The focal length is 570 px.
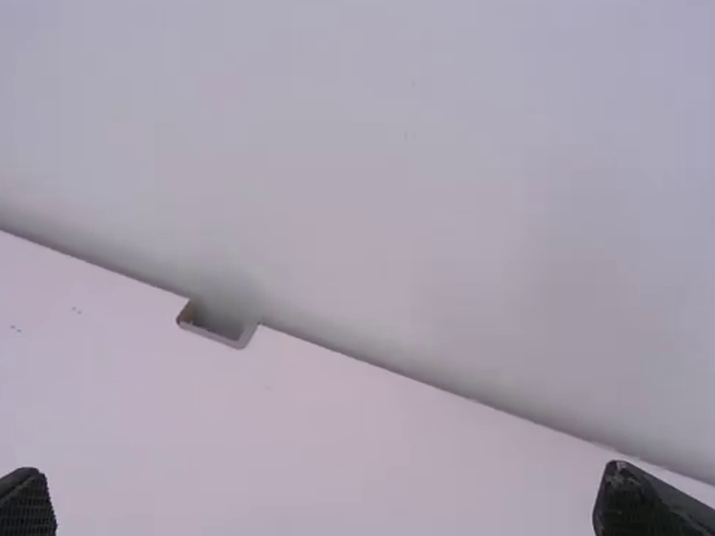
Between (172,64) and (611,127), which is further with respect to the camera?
(172,64)

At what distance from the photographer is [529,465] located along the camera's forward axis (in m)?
0.428

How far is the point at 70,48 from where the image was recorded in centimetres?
38.4

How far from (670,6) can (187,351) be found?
0.381 metres

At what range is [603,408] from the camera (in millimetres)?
447

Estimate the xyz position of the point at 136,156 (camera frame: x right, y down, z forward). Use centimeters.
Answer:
(-17.1, -8.6, 42.9)

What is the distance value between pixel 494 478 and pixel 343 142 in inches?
10.37

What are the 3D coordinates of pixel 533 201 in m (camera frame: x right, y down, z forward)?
(0.106, -0.040, 0.354)

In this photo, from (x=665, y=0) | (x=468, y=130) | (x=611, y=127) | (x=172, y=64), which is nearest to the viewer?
(x=665, y=0)

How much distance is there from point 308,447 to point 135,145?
0.856 ft

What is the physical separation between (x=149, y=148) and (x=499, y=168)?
254 mm

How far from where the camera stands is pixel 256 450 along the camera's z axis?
1.307 feet

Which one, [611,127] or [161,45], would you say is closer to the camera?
[611,127]

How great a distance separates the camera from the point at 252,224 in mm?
438

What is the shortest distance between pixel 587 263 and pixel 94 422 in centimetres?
35.4

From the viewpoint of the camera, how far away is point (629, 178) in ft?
1.073

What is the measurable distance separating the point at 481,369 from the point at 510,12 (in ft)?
0.886

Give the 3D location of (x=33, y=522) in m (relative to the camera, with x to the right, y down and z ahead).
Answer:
(-0.052, 0.041, 0.085)

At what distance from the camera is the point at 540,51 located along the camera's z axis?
299mm

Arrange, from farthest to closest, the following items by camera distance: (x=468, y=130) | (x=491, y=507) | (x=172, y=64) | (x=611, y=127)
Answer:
(x=491, y=507)
(x=172, y=64)
(x=468, y=130)
(x=611, y=127)

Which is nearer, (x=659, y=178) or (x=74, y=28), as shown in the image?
(x=659, y=178)

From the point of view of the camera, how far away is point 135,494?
35.9 cm

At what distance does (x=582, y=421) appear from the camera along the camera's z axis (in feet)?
1.515
